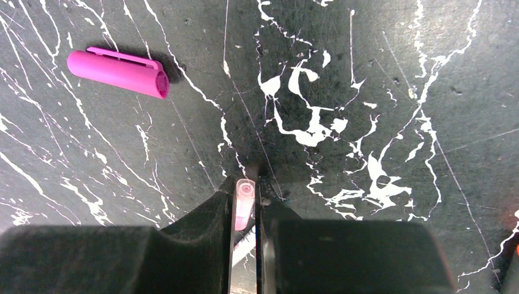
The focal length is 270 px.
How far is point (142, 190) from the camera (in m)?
0.18
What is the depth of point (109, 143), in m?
0.16
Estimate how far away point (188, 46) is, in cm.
10.5
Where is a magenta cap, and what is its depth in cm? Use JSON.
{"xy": [132, 73], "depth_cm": 10.8}
